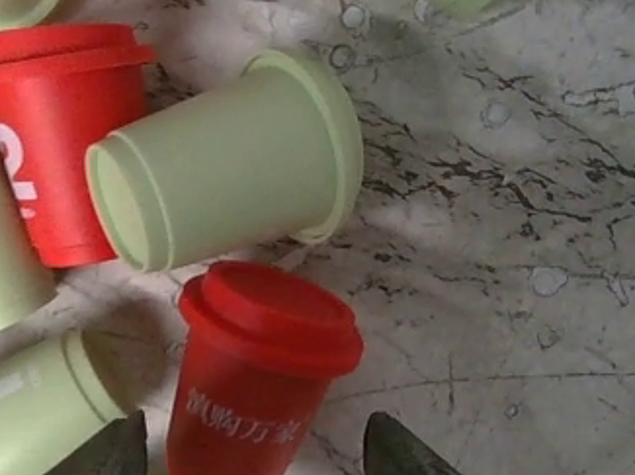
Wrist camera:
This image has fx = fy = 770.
Before grasping the green neighbour at column 10, row 431, should you move the gripper right? True or false?
Answer: False
Depth of the green neighbour at column 10, row 431 from the viewer?
Answer: Maybe 0.151 m.
